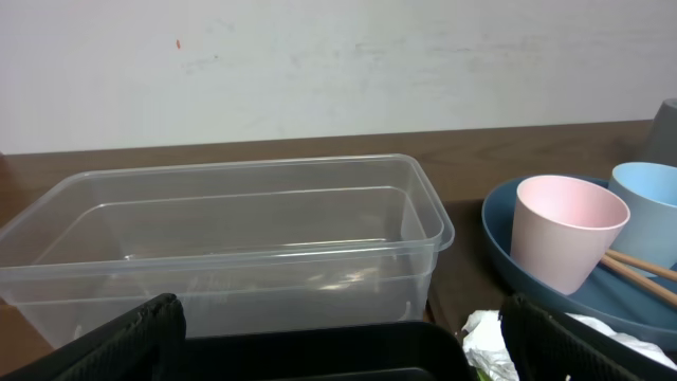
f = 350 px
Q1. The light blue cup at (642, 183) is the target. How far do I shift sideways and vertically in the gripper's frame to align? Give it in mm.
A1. 274 mm right and 58 mm down.

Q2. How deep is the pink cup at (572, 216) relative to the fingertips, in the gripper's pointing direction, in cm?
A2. 18.3 cm.

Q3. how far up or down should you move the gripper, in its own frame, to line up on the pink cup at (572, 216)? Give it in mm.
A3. 76 mm down.

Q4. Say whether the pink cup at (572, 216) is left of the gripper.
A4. No.

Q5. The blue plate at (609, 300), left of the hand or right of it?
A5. Right.

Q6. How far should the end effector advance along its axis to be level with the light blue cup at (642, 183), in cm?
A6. 21.0 cm.

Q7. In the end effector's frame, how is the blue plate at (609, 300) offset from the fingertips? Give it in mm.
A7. 228 mm right, 137 mm down and 147 mm forward.

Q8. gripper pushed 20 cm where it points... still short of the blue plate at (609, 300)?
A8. No.

